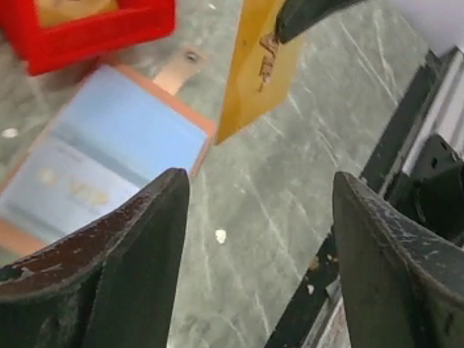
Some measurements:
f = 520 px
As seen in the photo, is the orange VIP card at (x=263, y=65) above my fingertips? Yes.
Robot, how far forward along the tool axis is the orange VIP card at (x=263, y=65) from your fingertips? 7.3 centimeters.
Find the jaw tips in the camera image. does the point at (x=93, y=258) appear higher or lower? Lower.
